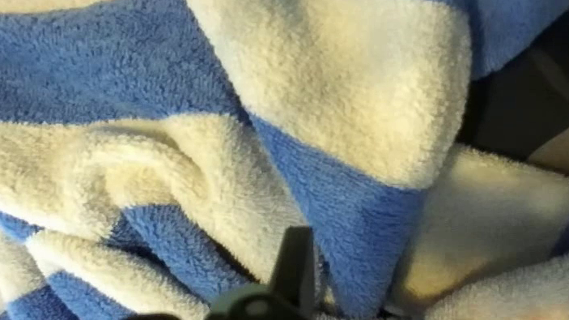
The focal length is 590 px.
(1) Depth to the spot at pixel (195, 169), please.
Solution: 239 mm
(2) Camera-wise, the spot at pixel (214, 13) or the spot at pixel (39, 245), which is closer?
Solution: The spot at pixel (214, 13)
(3) In terms of distance from the camera, does the spot at pixel (24, 10) exceed the spot at pixel (288, 125)? (Y/N)
Solution: Y
(4) How far back from the lens is the spot at pixel (368, 192)?
Solution: 214 mm
(5) Report the depth value at the spot at pixel (318, 299).
Solution: 242 mm
(6) What distance is there between the spot at pixel (39, 245) and the spot at pixel (24, 10)?
Solution: 106 mm
